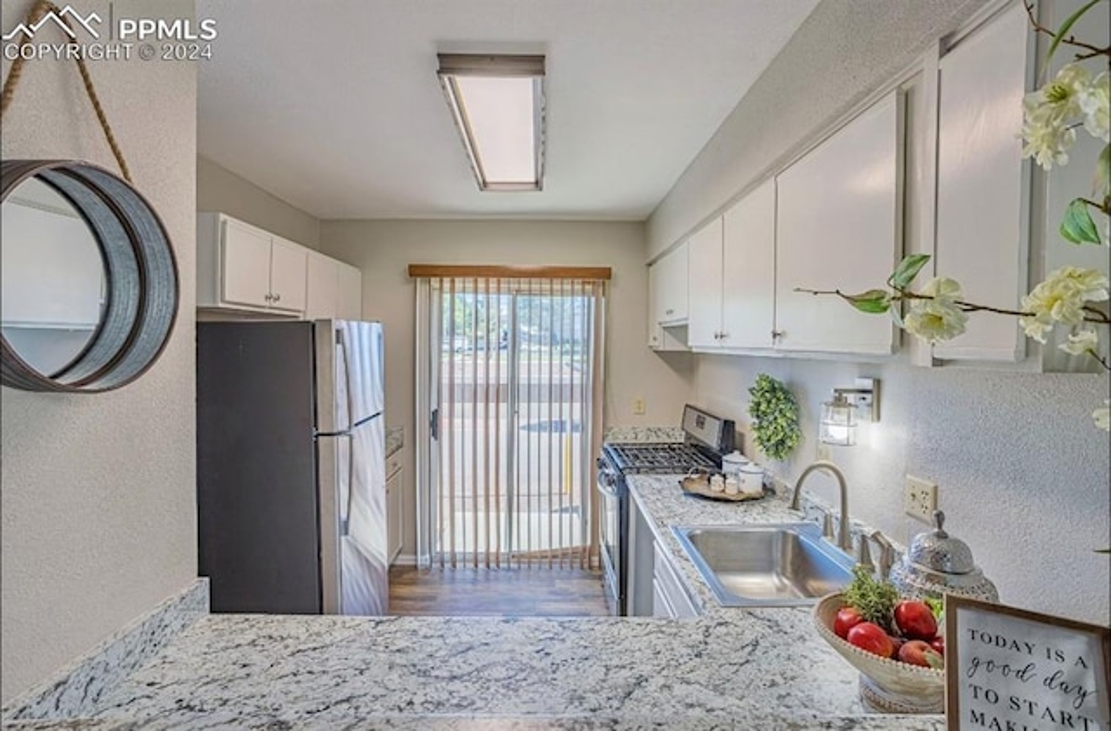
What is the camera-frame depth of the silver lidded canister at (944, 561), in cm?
105.0
